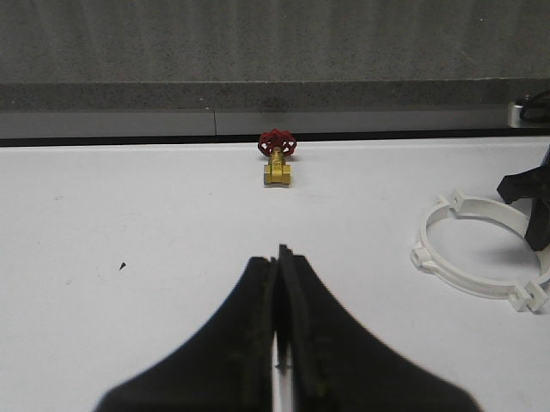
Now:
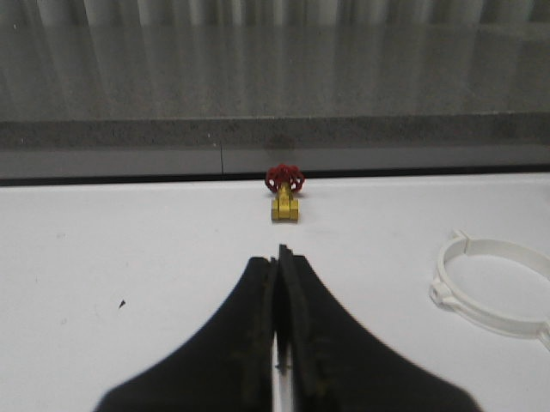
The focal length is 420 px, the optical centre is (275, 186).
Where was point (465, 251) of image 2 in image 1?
[448, 217]
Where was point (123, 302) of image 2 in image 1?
[123, 264]
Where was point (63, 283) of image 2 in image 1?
[64, 246]
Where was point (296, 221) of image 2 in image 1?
[288, 184]
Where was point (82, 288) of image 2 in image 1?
[83, 251]
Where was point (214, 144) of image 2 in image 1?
[207, 107]
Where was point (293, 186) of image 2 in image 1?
[285, 150]
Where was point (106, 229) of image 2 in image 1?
[103, 193]
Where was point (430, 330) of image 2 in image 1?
[409, 293]
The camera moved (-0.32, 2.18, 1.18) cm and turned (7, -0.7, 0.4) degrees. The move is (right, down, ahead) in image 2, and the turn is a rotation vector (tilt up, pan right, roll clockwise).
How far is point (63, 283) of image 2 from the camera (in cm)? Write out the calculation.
Match in image 1: (64, 246)
Lens distortion: small
Without the rotation = (64, 246) rotated by (-7, 0.7, -0.4) degrees = (66, 301)
Shift in y = 301 − 283 = 18 px
Pixels from centre = 301 − 186 = 115 px
Depth = (focal length × move down − pixels from centre × move ahead) / shift = (420 × 2.18 − 115 × 1.18) / 18 = (915.6 − 135.7) / 18 = 779.9 / 18 = 43.3 cm
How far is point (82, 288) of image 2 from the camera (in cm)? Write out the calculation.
Match in image 1: (83, 251)
Lens distortion: small
Without the rotation = (83, 251) rotated by (-7, 0.7, -0.4) degrees = (85, 306)
Shift in y = 306 − 288 = 18 px
Pixels from centre = 306 − 186 = 120 px
Depth = (focal length × move down − pixels from centre × move ahead) / shift = (420 × 2.18 − 120 × 1.18) / 18 = (915.6 − 141.6) / 18 = 774 / 18 = 43.0 cm
